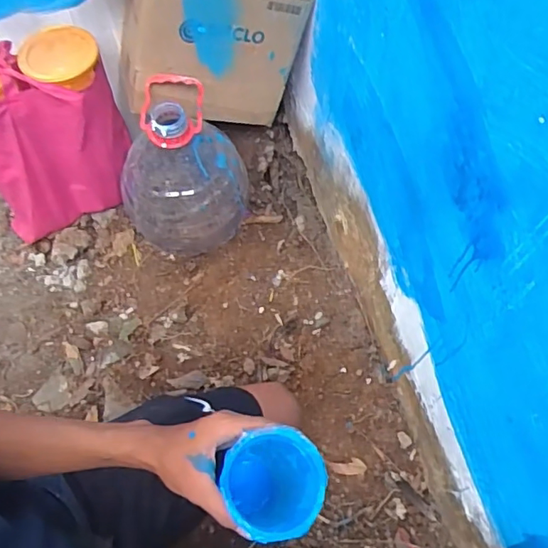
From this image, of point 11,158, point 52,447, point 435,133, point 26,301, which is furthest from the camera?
point 26,301

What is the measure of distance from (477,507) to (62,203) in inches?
35.63

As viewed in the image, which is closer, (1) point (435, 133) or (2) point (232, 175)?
(1) point (435, 133)

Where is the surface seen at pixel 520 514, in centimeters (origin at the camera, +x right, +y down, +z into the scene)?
(28.3, 27.7, 61.5)

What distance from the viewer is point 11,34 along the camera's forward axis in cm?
96.1

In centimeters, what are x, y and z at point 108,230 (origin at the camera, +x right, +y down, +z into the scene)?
(-34.9, -9.1, 111.7)

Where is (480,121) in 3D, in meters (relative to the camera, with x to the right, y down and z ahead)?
(0.201, -0.149, 0.531)

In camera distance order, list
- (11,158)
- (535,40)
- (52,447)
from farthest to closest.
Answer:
(11,158)
(52,447)
(535,40)

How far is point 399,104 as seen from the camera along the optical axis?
69.7 centimetres

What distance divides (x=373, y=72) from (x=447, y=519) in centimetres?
65.5

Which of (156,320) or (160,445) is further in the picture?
(156,320)

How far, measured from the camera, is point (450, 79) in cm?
56.9

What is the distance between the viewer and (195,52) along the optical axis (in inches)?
36.11

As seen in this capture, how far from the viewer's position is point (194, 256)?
42.69 inches

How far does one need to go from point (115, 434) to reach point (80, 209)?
710 mm

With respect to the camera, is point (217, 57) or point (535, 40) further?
point (217, 57)

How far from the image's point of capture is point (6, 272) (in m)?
1.084

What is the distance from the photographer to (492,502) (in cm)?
67.1

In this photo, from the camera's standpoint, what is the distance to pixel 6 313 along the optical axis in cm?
103.9

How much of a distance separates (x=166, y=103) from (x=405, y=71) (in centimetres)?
41.4

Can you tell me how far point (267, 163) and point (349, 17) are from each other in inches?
18.23

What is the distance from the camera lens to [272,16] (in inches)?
34.94

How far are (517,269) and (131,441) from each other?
40.6 centimetres
